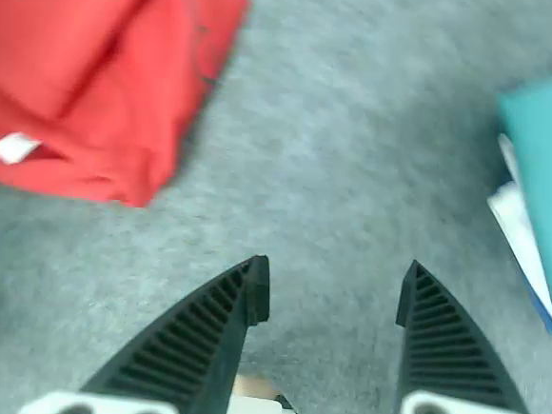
[INFO] the point at <192, 123> depth (from camera) (centimetres): 25
[INFO] distance from camera to the point at <123, 281> (centimetres): 26
[INFO] camera depth of the point at <97, 339> (centimetres): 27
[INFO] est. distance the point at <192, 123> to the point at <311, 182> (centimetres): 8
